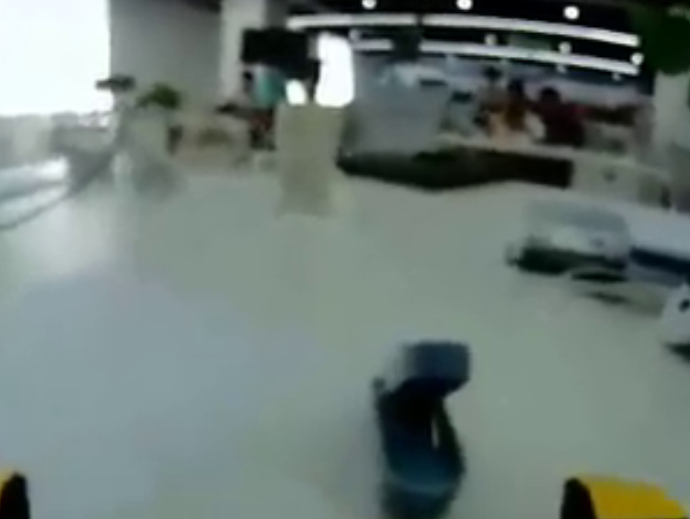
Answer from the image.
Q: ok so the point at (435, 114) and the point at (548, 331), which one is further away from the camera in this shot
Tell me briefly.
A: The point at (435, 114) is further away.
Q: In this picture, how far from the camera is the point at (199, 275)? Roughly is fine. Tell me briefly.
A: The point at (199, 275) sits about 356 millimeters away.
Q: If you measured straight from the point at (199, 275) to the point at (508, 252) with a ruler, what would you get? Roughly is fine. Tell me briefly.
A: Estimated: 296 millimeters.
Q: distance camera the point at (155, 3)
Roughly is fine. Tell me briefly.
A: Looks like 5028 millimeters.
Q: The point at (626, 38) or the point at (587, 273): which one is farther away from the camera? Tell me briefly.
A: Farther: the point at (626, 38)
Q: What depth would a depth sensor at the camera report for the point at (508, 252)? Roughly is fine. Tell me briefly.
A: It's about 472 millimeters away.
